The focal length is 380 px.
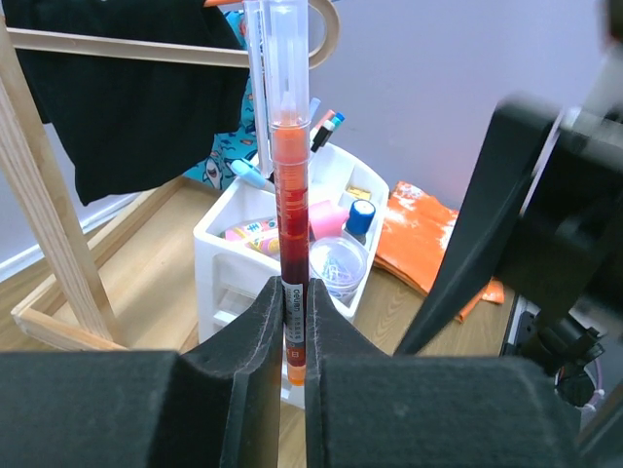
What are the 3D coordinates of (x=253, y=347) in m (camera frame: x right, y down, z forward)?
(-0.013, 0.023, 0.081)

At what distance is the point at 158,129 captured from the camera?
0.406 meters

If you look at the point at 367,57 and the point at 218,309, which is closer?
the point at 218,309

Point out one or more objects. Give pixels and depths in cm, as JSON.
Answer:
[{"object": "white organiser", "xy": [209, 254], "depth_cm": 36.2}, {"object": "red pen", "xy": [292, 196], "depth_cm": 11.1}, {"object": "blue-capped bottle", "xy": [360, 216], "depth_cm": 41.1}]

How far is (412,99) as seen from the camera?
839 millimetres

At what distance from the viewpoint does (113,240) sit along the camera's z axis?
0.625m

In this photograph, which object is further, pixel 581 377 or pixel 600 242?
pixel 581 377

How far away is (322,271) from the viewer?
0.363m

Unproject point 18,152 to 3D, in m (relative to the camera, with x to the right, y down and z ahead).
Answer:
(-0.228, -0.066, 0.291)

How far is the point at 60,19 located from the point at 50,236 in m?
0.203

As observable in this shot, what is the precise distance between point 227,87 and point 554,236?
37.7 centimetres

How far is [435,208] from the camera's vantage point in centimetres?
81.5

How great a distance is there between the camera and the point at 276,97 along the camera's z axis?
94 mm

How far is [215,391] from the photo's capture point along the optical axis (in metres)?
0.044

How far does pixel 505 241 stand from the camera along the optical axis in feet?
0.595

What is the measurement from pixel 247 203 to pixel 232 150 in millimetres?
268

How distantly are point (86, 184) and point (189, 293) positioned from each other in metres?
0.258

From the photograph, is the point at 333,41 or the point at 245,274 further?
the point at 333,41
